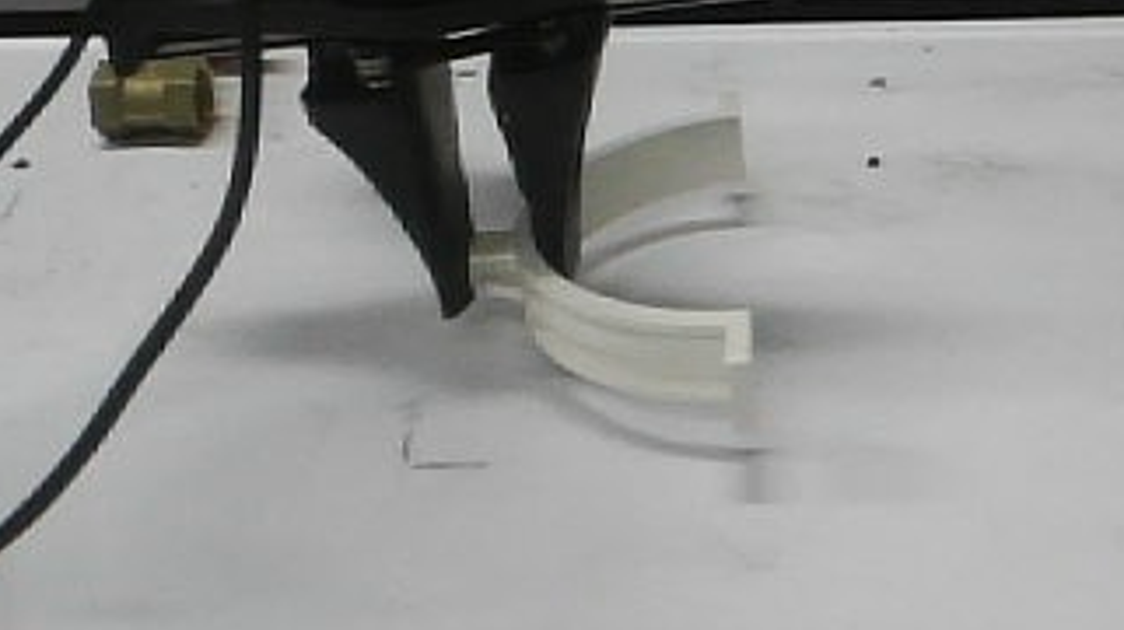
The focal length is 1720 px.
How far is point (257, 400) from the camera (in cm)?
42.9
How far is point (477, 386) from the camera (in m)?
0.433
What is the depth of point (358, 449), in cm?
41.0
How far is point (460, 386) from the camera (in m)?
0.433
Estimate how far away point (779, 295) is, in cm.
47.3
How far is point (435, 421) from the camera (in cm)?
41.9
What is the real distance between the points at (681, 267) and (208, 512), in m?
0.152
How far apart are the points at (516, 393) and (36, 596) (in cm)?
11.9
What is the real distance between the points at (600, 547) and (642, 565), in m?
0.011
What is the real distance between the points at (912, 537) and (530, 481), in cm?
8.9
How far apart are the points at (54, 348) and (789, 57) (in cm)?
27.9
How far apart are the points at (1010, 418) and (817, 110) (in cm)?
19.4
